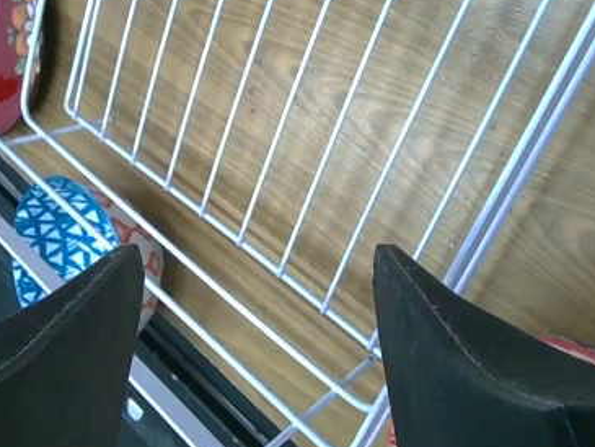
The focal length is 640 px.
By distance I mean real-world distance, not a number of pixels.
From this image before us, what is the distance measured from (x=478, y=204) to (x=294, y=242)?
103mm

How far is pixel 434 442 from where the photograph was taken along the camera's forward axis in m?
0.09

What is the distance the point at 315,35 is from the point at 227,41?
0.06 meters

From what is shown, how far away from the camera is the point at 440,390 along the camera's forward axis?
0.287 feet

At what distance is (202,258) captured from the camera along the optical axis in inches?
15.37

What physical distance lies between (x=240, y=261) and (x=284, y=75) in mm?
110

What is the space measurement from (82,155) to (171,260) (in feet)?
0.35

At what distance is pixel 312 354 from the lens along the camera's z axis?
35.4cm

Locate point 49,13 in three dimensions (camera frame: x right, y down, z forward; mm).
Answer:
(-177, -149, 440)

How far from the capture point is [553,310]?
0.27 metres

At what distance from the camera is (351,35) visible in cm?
30.5

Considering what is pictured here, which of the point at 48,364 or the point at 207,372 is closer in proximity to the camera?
the point at 48,364

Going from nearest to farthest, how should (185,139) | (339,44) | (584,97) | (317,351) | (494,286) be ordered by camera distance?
(584,97), (494,286), (339,44), (317,351), (185,139)

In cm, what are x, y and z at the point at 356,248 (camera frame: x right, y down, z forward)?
(2.9, 1.2, 32.4)

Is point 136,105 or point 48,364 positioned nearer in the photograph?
point 48,364

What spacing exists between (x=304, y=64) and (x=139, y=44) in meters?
0.13

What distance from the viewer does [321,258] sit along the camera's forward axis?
33.8 centimetres

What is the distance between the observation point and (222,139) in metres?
0.36

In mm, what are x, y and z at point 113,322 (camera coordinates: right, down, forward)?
(-36, 19, 124)

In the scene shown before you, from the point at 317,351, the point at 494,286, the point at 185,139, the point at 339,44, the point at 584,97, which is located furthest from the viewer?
the point at 185,139

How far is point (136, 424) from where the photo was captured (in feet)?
1.50

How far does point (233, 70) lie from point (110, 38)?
0.361 feet

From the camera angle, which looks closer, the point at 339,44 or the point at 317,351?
the point at 339,44
